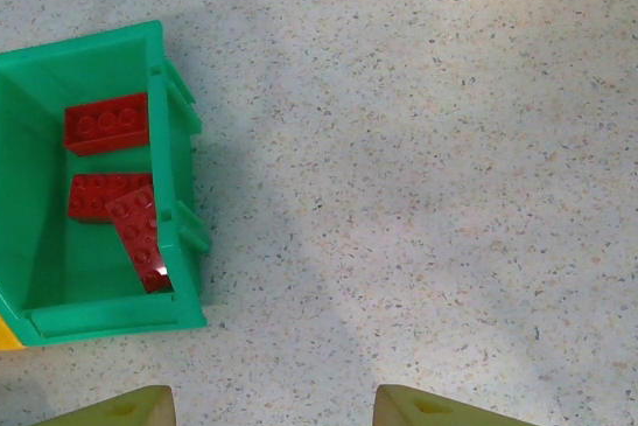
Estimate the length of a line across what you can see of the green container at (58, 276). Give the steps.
True span ≈ 18.7 cm
Opposite edges: (72, 39), (96, 336)
Span in pixels = √((96 − 72)² + (336 − 39)²) = 298 px
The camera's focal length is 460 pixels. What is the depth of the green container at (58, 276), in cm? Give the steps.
Depth = focal length × true span ÷ span in pixels = 460 × 18.7 ÷ 298 = 28.9 cm
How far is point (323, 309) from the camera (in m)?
0.293
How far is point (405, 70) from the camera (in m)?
0.322
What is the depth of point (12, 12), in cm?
40.0
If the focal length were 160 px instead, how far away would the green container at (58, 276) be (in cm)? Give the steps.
Depth = focal length × true span ÷ span in pixels = 160 × 18.7 ÷ 298 = 10.0 cm
